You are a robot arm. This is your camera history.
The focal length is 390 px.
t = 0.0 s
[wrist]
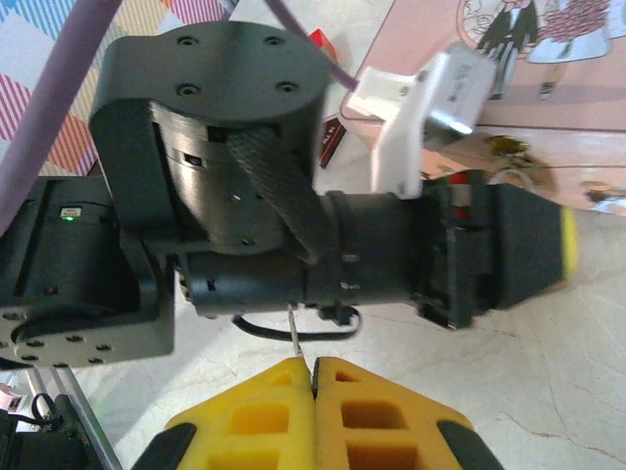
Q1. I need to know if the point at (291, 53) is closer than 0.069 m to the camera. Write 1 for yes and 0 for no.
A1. 0

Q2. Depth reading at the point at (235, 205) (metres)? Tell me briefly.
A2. Approximately 0.12 m.

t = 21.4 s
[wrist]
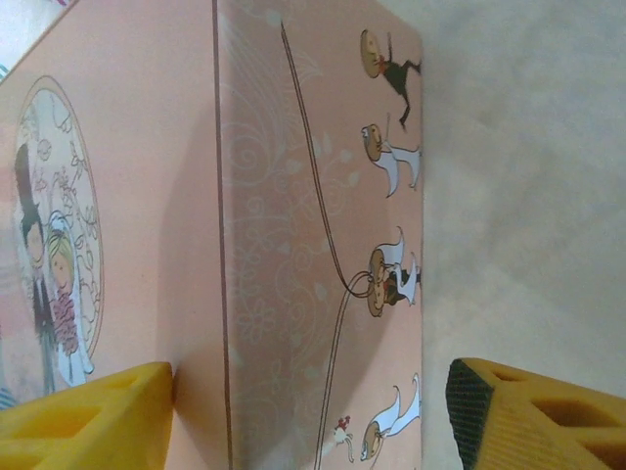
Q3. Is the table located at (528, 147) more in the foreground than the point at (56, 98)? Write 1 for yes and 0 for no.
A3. 1

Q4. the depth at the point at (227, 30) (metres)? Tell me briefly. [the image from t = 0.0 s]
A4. 0.13 m or so.

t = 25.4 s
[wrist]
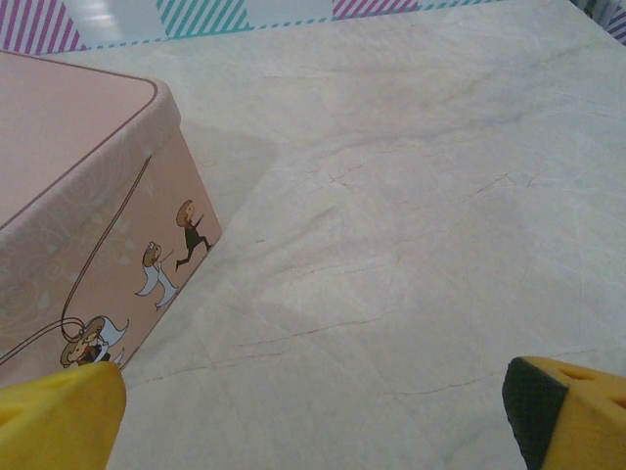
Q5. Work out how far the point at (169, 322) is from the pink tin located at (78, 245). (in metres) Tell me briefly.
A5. Around 0.07 m.

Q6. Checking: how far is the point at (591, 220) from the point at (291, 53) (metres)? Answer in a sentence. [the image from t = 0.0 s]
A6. They're about 0.21 m apart.

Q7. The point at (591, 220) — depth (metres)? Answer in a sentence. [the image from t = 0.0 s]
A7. I'd estimate 0.23 m.

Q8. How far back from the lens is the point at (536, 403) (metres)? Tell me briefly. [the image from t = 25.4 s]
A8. Roughly 0.08 m from the viewpoint.

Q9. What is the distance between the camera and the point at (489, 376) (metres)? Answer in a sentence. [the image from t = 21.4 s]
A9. The depth is 0.08 m.

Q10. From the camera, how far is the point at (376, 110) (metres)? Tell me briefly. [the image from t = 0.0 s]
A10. Depth: 0.21 m.

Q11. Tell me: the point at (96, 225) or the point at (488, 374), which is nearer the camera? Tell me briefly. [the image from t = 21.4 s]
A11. The point at (488, 374), by the look of it.

